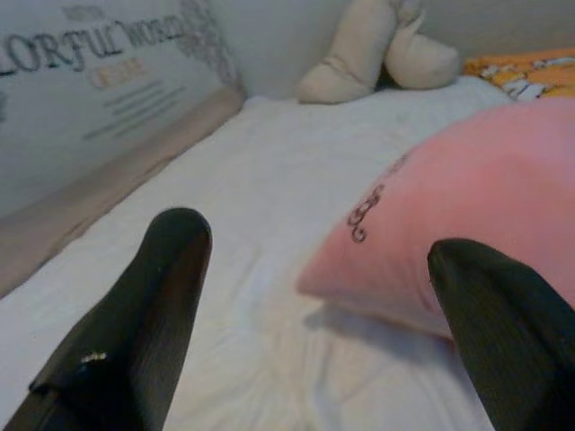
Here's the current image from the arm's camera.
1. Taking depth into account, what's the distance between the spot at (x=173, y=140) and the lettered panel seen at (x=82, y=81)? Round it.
I get 9 inches.
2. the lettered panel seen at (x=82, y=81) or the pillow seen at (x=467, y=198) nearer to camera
Looks like the pillow.
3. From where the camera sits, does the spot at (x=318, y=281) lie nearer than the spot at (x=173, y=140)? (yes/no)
yes
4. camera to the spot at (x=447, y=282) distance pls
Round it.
Roughly 4 inches.
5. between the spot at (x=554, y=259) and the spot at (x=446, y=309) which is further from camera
The more distant is the spot at (x=554, y=259).
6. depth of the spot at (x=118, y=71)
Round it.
Close to 31 inches.
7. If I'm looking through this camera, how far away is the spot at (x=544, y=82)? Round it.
Maybe 35 inches.
